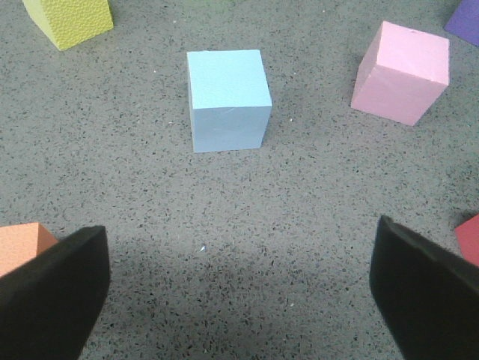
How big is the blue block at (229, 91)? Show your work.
Real size ≈ 8.2 cm
Edges: (228, 51), (232, 149)
Apparent size = √((232 − 228)² + (149 − 51)²) = 98 px
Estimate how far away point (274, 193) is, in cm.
30.7
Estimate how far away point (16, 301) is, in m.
0.064
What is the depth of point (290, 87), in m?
0.369
